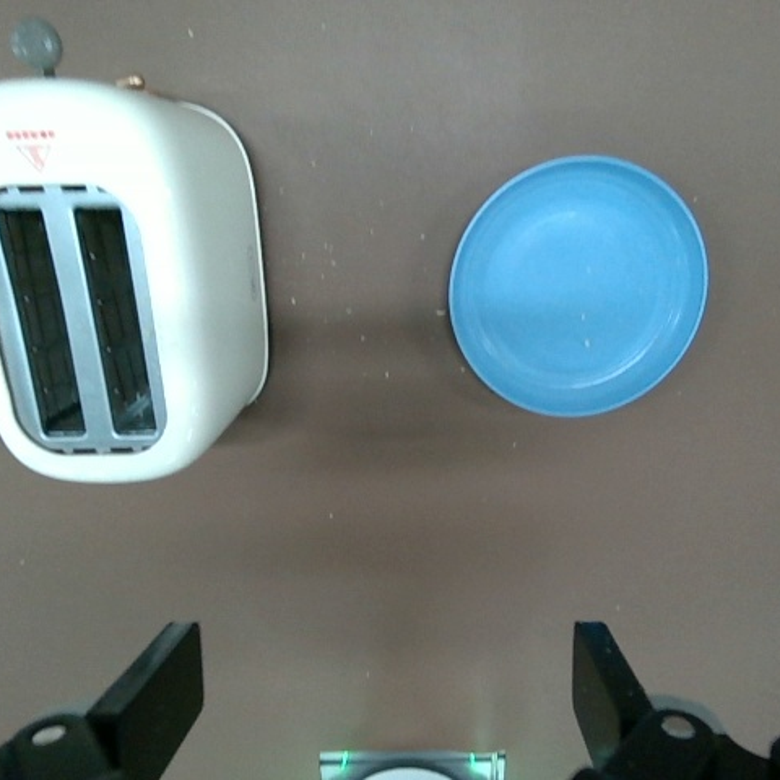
How does the arm need to move the fingertips, in the gripper frame, to reach the white toaster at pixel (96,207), in cm?

16.4 to the left / 14.7 up / 17.6 forward

